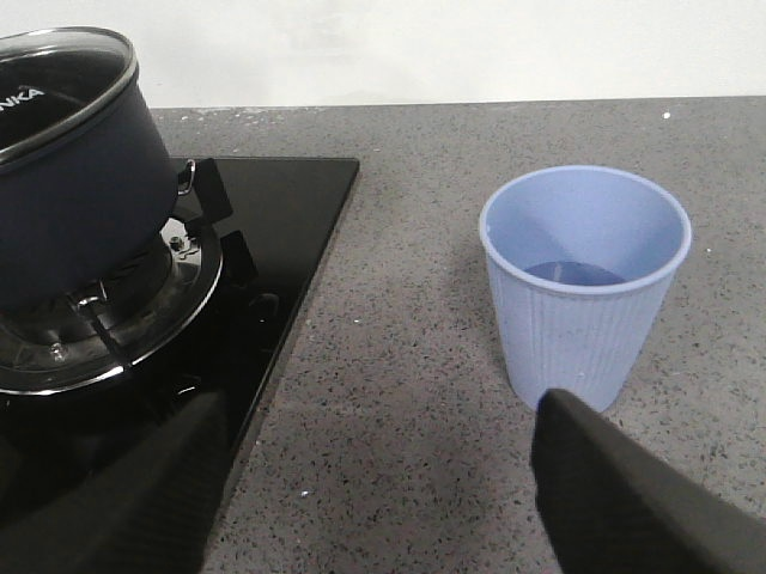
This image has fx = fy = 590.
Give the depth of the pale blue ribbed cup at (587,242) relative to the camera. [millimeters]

That's 290mm.

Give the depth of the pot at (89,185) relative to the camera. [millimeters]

That's 296mm.

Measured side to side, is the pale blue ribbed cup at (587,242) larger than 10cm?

no

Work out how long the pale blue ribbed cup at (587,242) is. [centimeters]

11.1cm end to end.

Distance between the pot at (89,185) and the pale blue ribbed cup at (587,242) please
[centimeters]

My estimate is 24.8cm.

